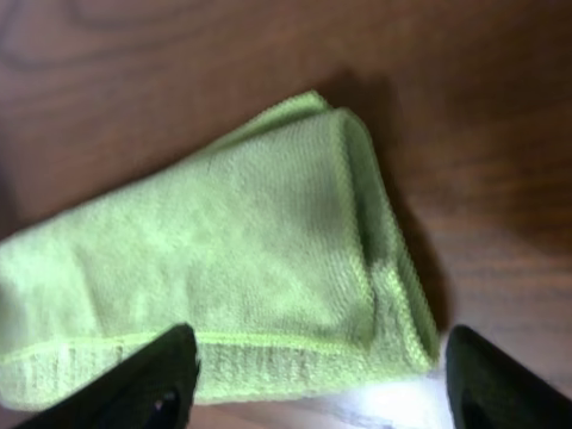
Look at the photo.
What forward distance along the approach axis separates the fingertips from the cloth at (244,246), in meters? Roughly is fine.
0.06
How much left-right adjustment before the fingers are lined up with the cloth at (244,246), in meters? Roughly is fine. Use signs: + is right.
-0.03
